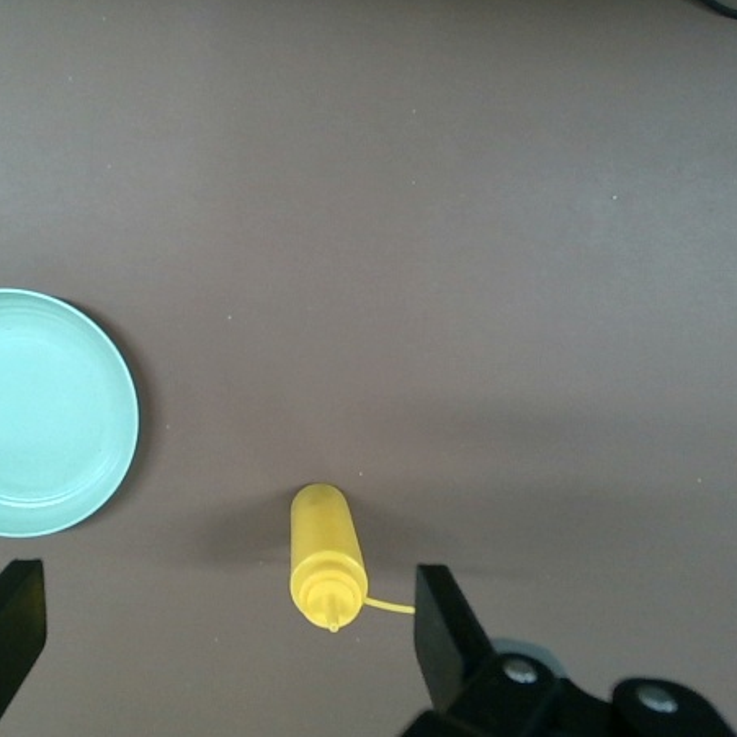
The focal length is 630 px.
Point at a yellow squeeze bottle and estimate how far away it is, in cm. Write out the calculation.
Location: (329, 577)
Opposite edges: (291, 558), (361, 558)
Apparent span = 361 - 291 = 70 px
Physical span ≈ 4.4 cm
Depth = focal length × physical span / apparent span = 630 × 4.4 / 70 = 39.6 cm
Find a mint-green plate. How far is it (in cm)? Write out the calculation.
Location: (8, 402)
Opposite edges: (12, 290), (12, 535)
Apparent span = 535 - 290 = 245 px
Physical span ≈ 19.6 cm
Depth = focal length × physical span / apparent span = 630 × 19.6 / 245 = 50.4 cm
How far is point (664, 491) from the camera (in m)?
0.520
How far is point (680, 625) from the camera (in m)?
0.534
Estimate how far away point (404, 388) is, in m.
0.511
